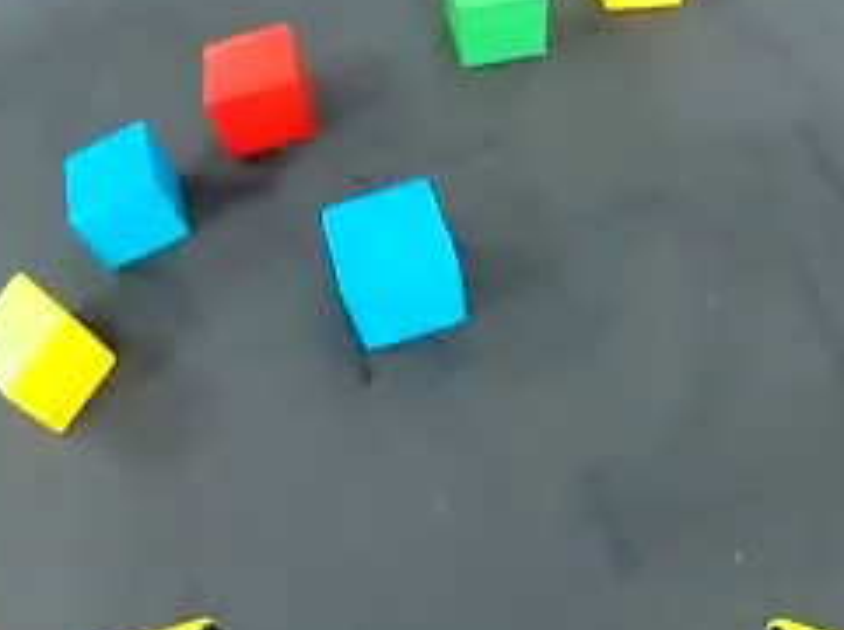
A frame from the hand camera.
To drag a cursor across this photo from the blue cube at (393,250) to the yellow cube at (26,344), which way would you move the mouse, right or left? Format: JSON
=> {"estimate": "left"}
Suppose a robot labels objects in order along a horizontal pass, and the yellow cube at (26,344) gets a later label than the blue cube at (393,250). Did it start at the left or right? Format: JSON
=> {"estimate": "right"}
